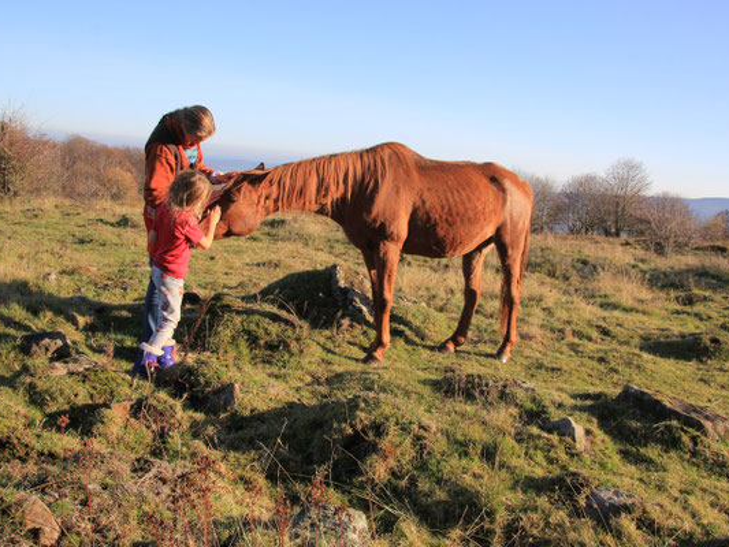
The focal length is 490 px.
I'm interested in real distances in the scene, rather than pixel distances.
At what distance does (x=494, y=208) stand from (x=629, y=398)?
2953 millimetres

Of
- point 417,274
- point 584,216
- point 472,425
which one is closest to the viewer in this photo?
point 472,425

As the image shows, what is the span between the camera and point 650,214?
98.3 ft

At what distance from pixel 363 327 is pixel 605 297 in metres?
7.26

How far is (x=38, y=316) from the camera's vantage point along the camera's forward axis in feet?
17.7

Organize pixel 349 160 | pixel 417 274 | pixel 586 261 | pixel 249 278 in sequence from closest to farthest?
pixel 349 160 → pixel 249 278 → pixel 417 274 → pixel 586 261

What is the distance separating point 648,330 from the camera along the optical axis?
9.14 metres

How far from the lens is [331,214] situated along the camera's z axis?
6064mm

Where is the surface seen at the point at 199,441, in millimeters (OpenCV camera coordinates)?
(-1166, 1178, 3407)

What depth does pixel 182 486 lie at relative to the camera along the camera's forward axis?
2.21 meters

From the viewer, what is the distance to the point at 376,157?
613 cm

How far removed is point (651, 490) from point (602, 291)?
888cm

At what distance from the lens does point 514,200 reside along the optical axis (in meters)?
7.11

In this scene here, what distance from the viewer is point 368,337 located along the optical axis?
267 inches

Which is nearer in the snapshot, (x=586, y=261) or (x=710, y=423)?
(x=710, y=423)

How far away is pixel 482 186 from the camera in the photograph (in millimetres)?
6783

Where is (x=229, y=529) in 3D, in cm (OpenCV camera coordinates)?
(-69, 130, 246)

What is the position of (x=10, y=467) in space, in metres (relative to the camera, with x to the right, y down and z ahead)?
(-1.91, 1.04, 2.57)

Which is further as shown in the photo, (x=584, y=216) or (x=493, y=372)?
(x=584, y=216)

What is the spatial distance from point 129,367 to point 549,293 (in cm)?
887

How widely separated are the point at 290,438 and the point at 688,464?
339 centimetres

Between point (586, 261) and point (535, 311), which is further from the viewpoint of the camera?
point (586, 261)

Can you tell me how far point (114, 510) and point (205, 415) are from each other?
1.60 metres
